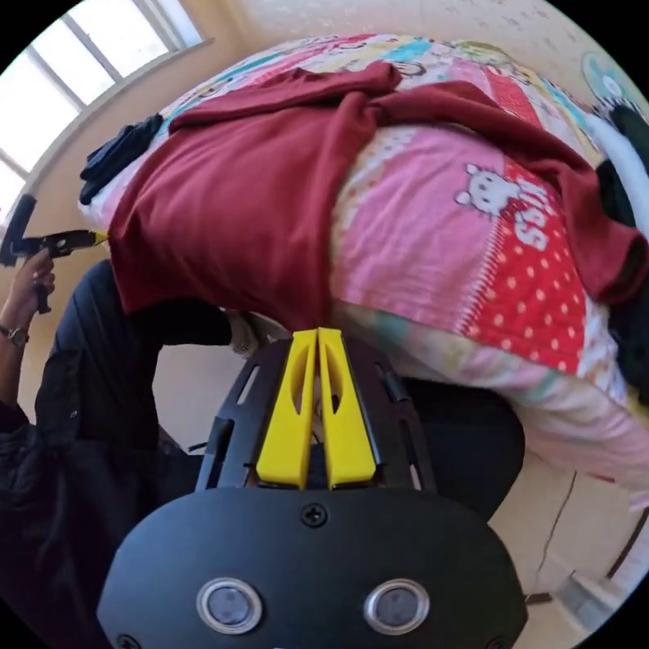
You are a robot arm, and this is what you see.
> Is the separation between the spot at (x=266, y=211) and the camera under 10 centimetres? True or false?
false
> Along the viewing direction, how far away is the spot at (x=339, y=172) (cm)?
approx. 20.6 centimetres
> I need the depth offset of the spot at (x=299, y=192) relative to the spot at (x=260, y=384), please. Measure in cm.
approx. 12.1 centimetres
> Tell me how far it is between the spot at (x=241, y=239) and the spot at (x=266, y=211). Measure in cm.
approx. 3.8 centimetres
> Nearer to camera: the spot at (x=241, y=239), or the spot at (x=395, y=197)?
the spot at (x=395, y=197)
